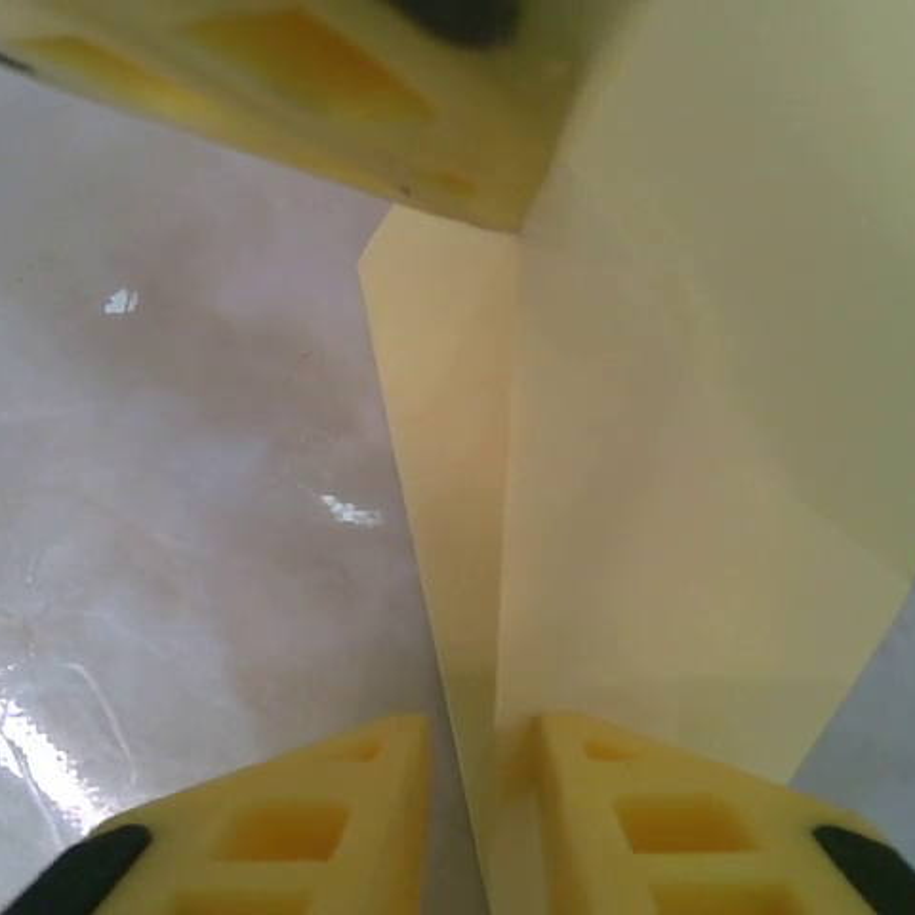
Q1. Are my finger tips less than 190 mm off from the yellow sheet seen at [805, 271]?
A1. yep

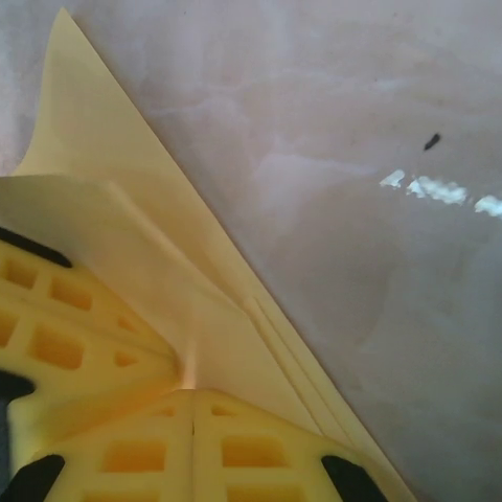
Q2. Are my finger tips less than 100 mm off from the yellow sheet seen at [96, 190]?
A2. yep

